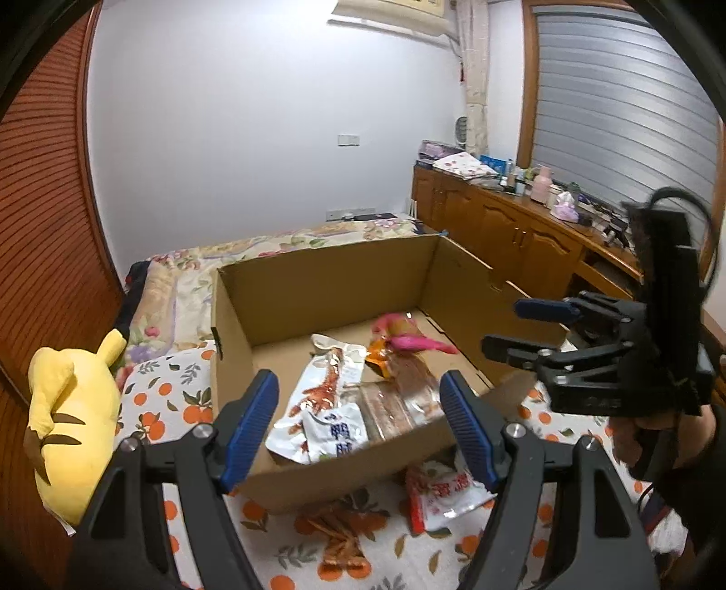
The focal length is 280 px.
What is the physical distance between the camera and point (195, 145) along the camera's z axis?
140.7 centimetres

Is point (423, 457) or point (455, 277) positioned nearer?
point (423, 457)

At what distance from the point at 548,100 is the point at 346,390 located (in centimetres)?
215.3

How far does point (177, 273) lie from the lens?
95.5 cm

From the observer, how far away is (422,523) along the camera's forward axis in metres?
0.178

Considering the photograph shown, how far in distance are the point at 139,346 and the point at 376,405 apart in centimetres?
66.4

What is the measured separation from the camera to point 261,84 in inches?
53.03

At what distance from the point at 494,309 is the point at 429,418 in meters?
0.150

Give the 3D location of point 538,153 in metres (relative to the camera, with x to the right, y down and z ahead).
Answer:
(1.253, -1.039, 1.463)

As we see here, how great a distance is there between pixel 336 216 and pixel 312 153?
0.557m

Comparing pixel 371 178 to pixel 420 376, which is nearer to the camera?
pixel 420 376

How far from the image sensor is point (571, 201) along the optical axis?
112.7 cm

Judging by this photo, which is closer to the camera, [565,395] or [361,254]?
[565,395]

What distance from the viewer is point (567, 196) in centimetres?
112.0

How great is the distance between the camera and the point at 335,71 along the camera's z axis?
1.467 meters

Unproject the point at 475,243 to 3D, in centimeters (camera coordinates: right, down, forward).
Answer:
(77.4, -38.9, 174.2)

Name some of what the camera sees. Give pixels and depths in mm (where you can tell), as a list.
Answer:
- open cardboard box [327,261]: 337 mm
- orange packet [340,535]: 160 mm
- wooden cabinet [527,233]: 1310 mm
- yellow plush toy [73,417]

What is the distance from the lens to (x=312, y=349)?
0.359 meters
